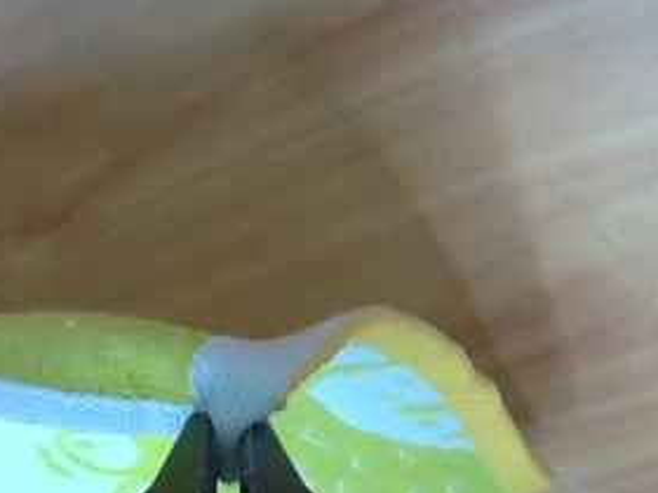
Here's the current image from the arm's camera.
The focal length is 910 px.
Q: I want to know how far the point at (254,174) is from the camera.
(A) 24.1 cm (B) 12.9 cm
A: (A) 24.1 cm
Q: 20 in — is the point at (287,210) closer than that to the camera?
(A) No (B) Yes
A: (B) Yes
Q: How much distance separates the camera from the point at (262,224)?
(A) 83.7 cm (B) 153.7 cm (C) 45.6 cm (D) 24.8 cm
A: (D) 24.8 cm
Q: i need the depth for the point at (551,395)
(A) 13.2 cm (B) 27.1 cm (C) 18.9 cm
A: (B) 27.1 cm
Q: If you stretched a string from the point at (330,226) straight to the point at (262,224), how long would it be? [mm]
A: 18 mm
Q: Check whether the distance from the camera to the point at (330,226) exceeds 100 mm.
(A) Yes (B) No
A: (A) Yes
